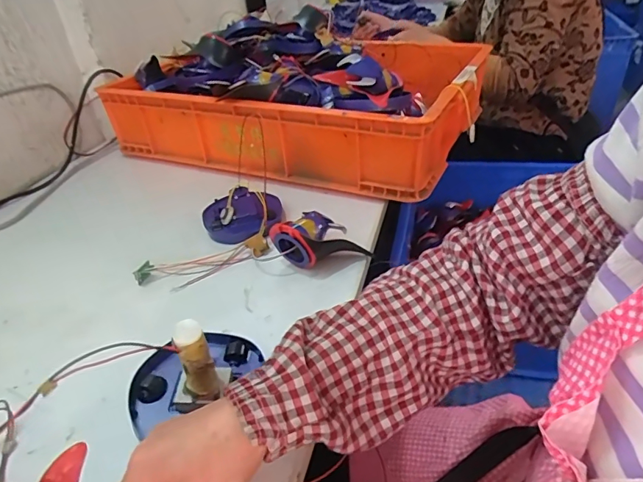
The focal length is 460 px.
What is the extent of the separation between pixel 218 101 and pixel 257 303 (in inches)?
12.76

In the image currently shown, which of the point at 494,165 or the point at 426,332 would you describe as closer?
the point at 426,332

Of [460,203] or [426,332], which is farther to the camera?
[460,203]

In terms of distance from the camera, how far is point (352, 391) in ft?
1.017

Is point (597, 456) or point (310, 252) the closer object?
point (597, 456)

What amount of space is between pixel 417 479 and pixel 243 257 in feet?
1.098

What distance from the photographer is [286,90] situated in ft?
2.302

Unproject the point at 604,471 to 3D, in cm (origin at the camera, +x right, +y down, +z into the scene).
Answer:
(14.8, 12.1, 24.1)

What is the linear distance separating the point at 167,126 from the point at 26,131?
0.737ft

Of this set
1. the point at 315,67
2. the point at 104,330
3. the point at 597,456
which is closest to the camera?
the point at 597,456

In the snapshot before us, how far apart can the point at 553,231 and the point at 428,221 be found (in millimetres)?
753

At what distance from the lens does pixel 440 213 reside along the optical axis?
3.403ft

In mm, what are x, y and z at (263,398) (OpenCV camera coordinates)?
(-35, 96, 279)

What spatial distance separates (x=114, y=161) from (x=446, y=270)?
0.699m

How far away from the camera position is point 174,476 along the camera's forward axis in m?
0.264

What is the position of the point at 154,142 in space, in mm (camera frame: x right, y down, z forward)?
(-288, -170, 793)

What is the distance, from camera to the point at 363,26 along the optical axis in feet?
3.930

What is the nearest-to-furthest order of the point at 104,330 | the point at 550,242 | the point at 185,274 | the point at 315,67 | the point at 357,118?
the point at 550,242 < the point at 104,330 < the point at 185,274 < the point at 357,118 < the point at 315,67

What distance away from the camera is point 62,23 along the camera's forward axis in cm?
77.1

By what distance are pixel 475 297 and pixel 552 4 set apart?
828mm

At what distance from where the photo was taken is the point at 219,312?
0.486 m

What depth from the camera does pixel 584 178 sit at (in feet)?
0.959

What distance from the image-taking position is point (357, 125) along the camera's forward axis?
23.64 inches
